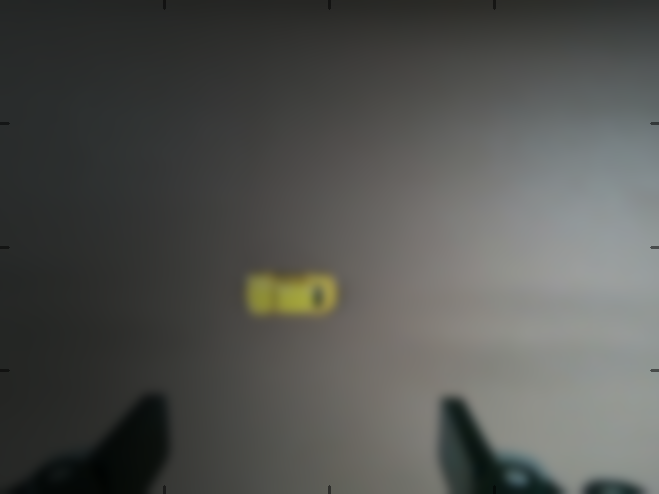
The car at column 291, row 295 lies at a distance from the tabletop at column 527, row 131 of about 12.9in.
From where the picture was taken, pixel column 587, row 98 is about 20.3in away.
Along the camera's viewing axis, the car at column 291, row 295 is 20.4in out.
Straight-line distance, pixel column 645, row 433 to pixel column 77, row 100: 30.9in.
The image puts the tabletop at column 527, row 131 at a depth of 20.6in.
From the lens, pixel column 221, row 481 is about 22.7in away.
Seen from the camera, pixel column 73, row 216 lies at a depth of 21.5in.
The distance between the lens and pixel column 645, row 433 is 21.9in.
